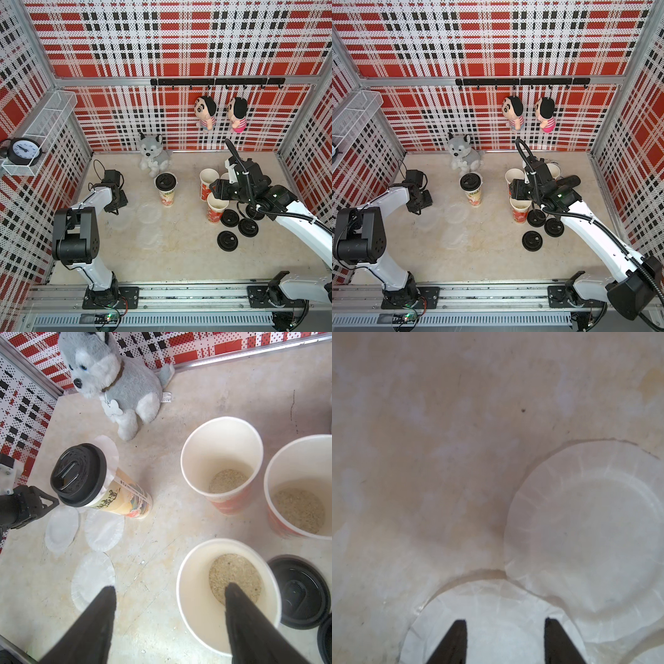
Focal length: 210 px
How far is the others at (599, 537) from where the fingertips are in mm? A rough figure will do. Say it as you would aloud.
Seventy-nine millimetres
